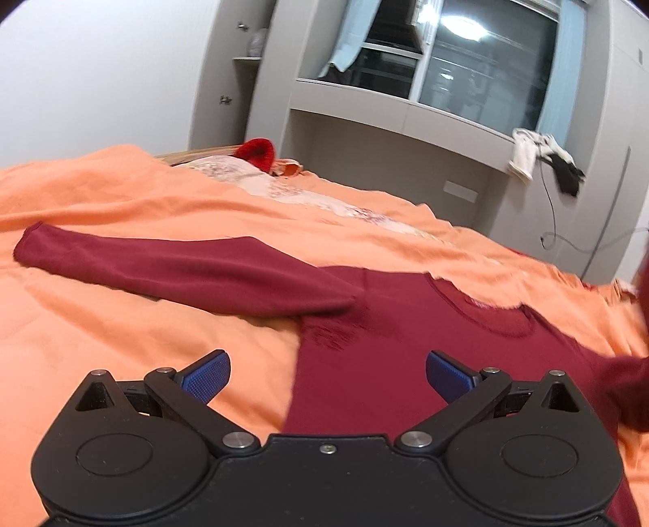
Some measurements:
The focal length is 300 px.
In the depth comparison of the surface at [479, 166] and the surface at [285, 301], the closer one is the surface at [285, 301].
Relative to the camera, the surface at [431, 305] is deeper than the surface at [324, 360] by 103 mm.
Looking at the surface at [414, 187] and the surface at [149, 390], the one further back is the surface at [414, 187].
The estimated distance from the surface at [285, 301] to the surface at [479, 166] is 2110 mm.
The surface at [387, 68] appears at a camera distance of 1962 mm.
